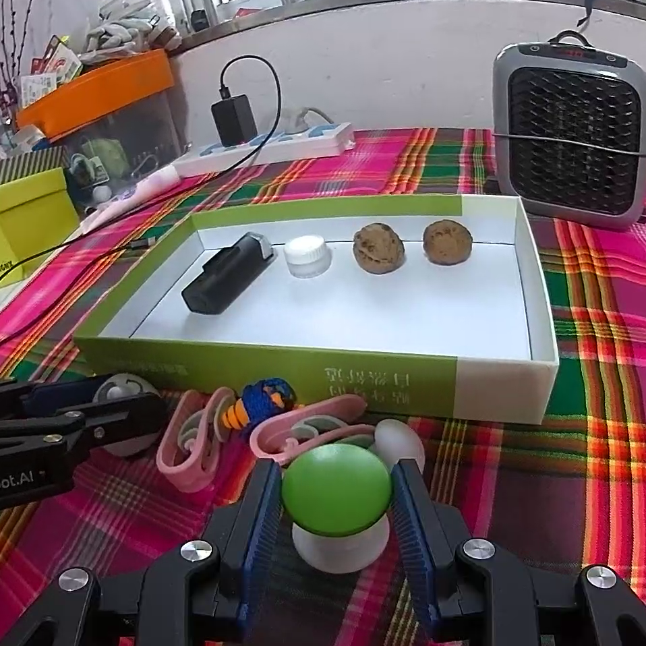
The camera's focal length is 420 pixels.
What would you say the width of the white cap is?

about 2.8 cm

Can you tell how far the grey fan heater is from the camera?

about 19.7 cm

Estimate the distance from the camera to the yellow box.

about 38.0 cm

